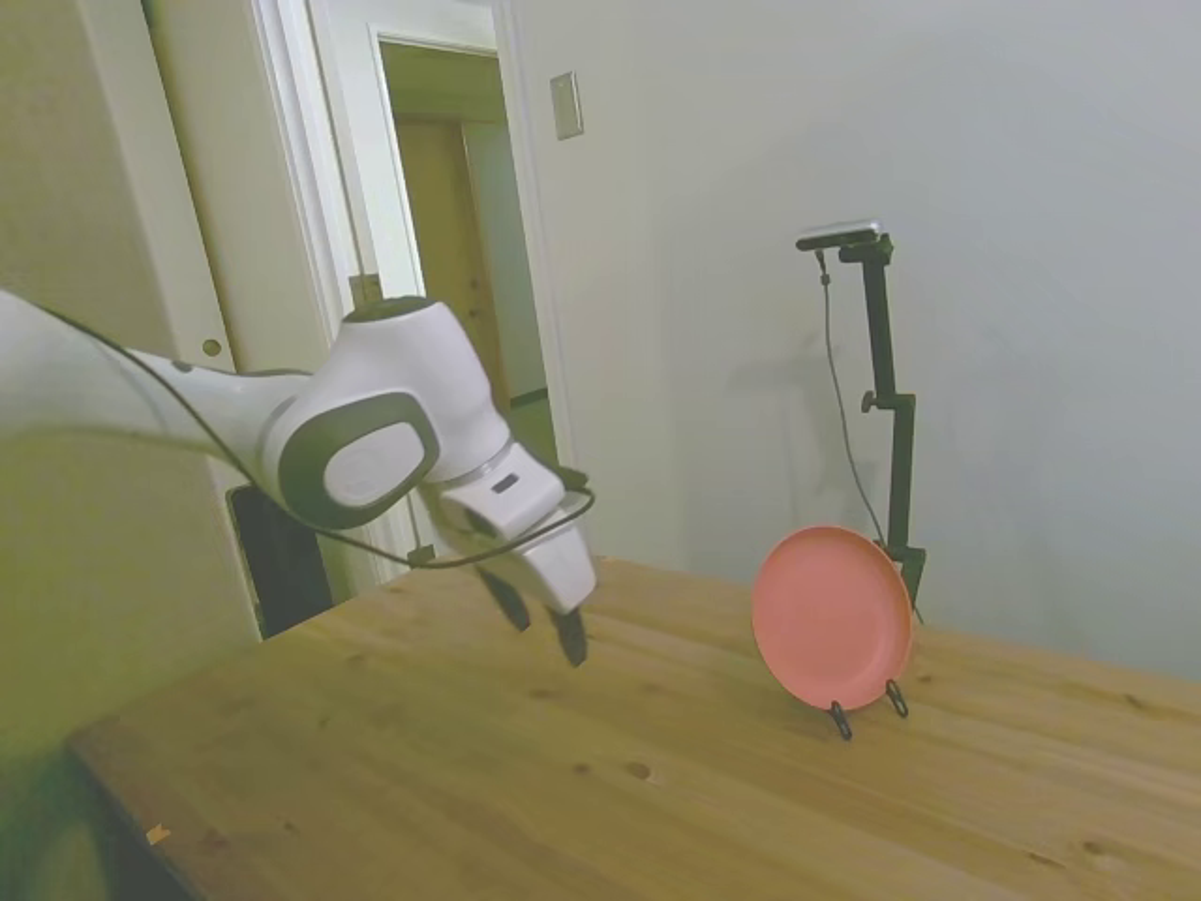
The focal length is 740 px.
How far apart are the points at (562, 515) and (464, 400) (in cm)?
11.4
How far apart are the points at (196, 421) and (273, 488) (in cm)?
9.0
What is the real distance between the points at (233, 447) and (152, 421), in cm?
5.6
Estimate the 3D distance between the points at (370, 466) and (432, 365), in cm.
8.4
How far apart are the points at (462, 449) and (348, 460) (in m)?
0.094
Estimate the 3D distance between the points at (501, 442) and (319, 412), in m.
0.142
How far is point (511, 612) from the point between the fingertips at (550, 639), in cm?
4.7
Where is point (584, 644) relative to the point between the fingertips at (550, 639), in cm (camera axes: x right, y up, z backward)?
3.3, 0.5, 3.9
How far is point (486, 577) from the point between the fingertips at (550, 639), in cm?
8.4
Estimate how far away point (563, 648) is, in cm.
65.0
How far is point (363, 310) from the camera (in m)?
0.519
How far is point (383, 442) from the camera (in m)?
0.491
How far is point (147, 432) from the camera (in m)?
0.509
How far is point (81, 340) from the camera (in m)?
0.455
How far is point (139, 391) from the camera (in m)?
0.499
